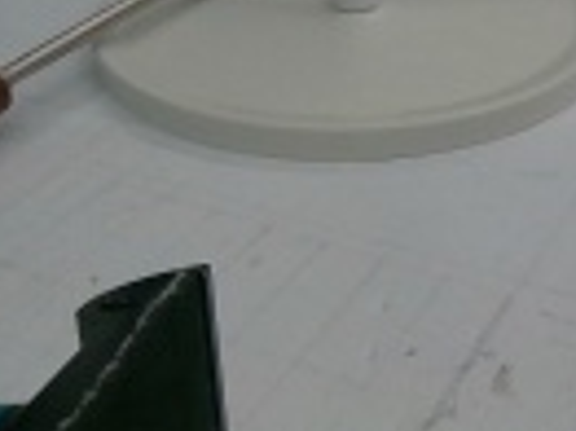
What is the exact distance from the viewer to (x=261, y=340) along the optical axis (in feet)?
0.828

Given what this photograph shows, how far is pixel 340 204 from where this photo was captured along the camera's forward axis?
0.989 feet

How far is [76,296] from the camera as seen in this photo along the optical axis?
275mm

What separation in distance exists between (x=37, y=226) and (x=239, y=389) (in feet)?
0.326

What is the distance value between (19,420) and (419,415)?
0.160 meters

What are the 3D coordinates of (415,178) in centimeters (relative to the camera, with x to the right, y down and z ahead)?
(4.2, -1.2, 31.1)

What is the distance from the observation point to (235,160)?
0.328 metres

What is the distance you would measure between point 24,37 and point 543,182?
0.760ft

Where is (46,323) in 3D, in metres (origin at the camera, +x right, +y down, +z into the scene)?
(-0.062, 0.029, 0.266)

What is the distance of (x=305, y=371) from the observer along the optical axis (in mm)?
240

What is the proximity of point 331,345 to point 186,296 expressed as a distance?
155 mm

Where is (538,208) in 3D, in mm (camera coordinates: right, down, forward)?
(78, -2, 291)

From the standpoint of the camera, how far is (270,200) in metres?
0.308

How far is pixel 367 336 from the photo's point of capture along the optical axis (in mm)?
249

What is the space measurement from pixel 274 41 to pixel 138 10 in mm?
62

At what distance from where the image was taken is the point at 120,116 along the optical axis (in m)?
0.360

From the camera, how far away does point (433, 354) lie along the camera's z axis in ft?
0.792

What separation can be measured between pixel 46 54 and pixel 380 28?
0.403 ft
